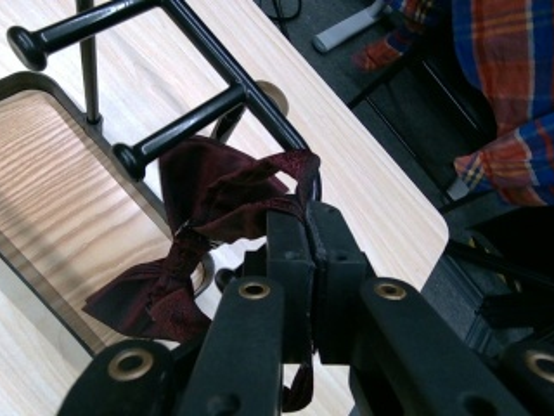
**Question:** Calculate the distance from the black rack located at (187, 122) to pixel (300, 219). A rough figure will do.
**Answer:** 47 mm

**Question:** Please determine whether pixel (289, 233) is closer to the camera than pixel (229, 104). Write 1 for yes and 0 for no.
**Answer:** 1

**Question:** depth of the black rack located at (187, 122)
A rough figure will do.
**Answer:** 116 mm

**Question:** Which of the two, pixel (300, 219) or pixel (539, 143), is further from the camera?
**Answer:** pixel (539, 143)

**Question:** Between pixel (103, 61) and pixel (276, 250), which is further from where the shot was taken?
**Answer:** pixel (103, 61)

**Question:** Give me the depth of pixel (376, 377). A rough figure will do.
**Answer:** 69 mm

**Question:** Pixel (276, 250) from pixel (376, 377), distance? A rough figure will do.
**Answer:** 31 mm

